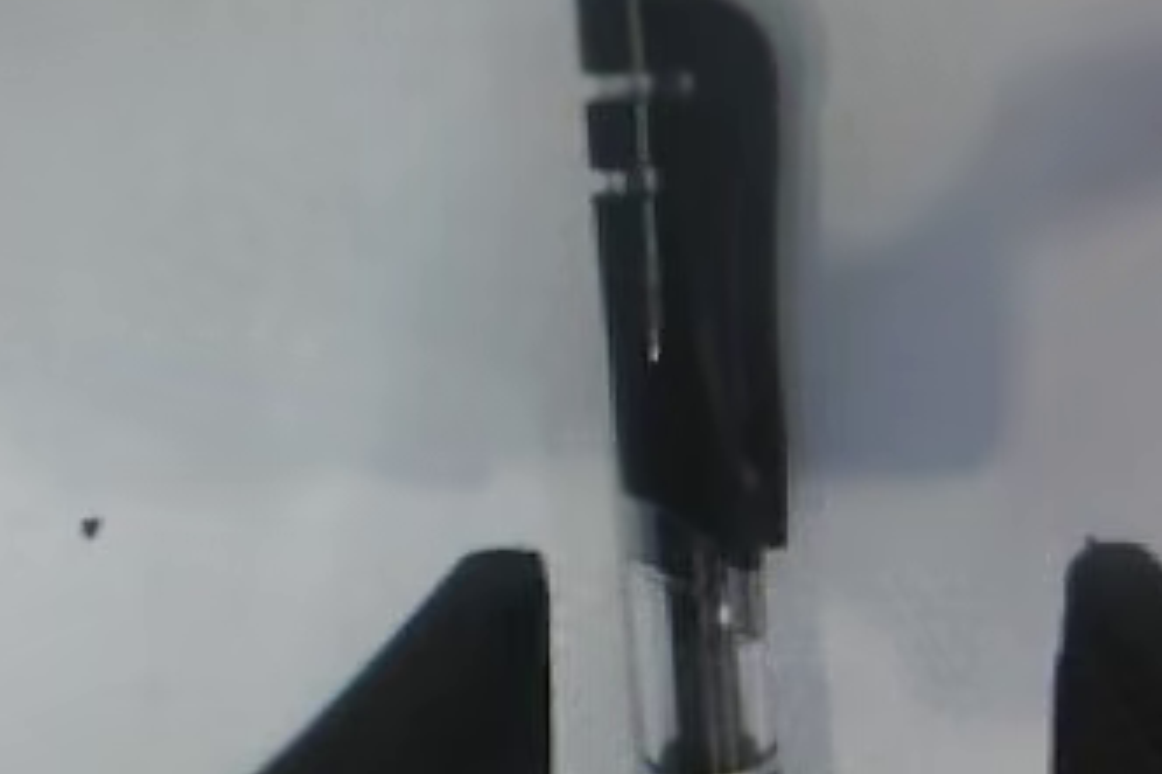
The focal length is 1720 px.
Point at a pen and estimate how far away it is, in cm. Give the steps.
Pixel: (680, 64)
Edges: (626, 495), (787, 482)
Size in pixels = √((787 − 626)² + (495 − 482)²) = 162 px
Real size ≈ 1.4 cm
Distance from the camera = focal length × real size / size in pixels = 1720 × 1.4 / 162 = 14.9 cm
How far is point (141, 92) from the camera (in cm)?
14.6
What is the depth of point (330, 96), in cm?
14.6
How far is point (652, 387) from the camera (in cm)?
14.0
